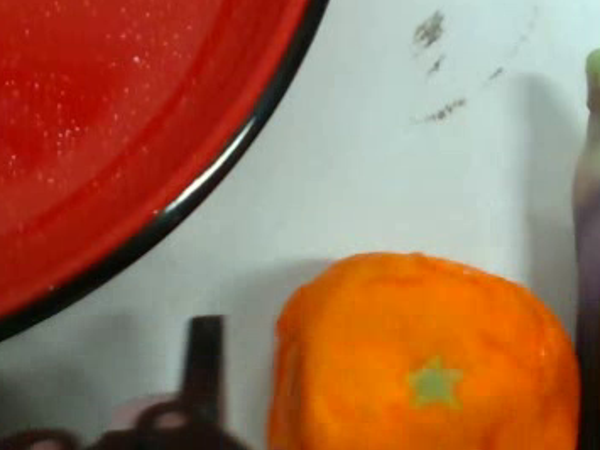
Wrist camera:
Work out how far the point at (x=272, y=181) is from the camera's viewpoint. No need to be exact. Spell it out.
Twenty-three centimetres.

What distance separates the point at (x=205, y=54) from the point at (x=272, y=181)? No need to be exact. Spell it out.
Three centimetres.

depth of the point at (x=205, y=54)
No need to be exact. Spell it out.
Twenty-three centimetres.

Estimate the camera's range to the point at (x=90, y=158). No need to be exact. Spell it out.
Twenty-three centimetres.

